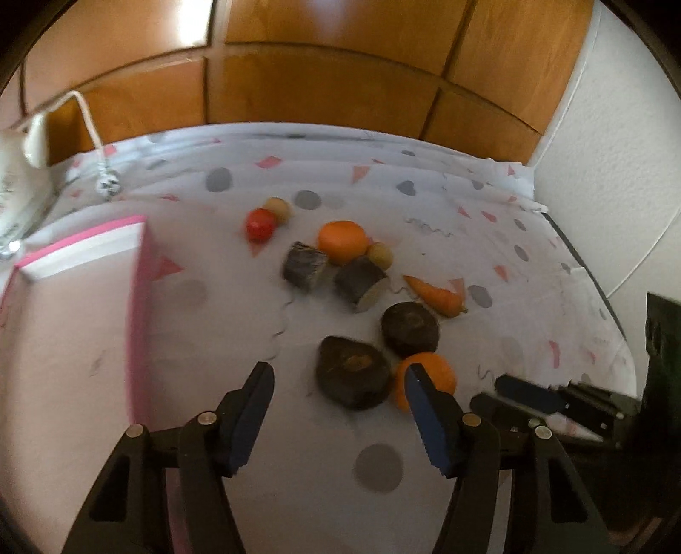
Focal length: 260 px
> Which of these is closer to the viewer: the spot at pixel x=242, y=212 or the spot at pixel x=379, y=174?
The spot at pixel x=242, y=212
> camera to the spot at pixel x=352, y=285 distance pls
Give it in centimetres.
About 17.5 centimeters
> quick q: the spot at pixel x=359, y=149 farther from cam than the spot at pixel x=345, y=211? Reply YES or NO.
YES
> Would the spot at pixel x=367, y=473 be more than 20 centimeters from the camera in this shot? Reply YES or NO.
NO
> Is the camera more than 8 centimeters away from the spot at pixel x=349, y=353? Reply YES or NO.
YES
